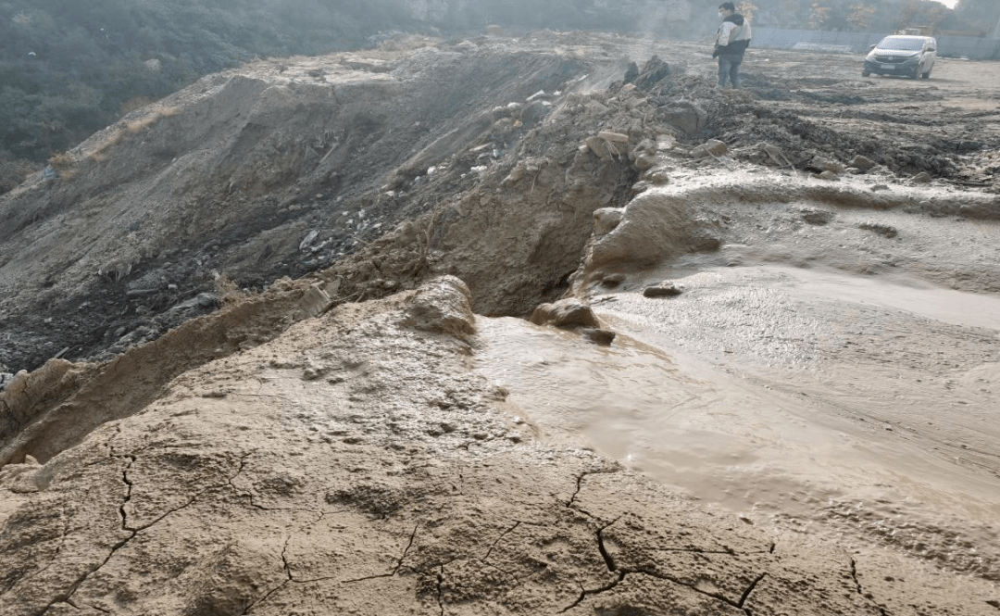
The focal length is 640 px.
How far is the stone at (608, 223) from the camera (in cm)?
581.2
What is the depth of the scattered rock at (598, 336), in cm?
374.6
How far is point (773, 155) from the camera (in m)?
7.039
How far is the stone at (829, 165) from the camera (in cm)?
675.4
